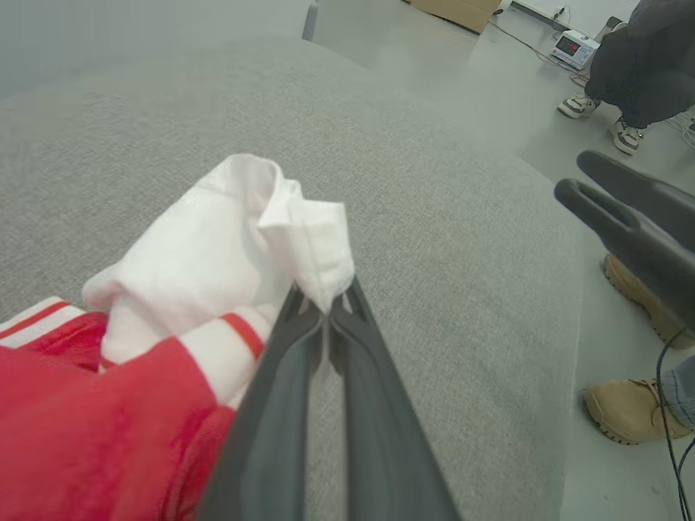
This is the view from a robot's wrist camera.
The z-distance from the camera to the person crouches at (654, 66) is 156.6 centimeters.
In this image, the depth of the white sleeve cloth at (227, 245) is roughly 12.7 centimeters.
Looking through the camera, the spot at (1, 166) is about 19.1 centimeters away.
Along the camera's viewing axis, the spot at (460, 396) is 21.2 centimeters out.
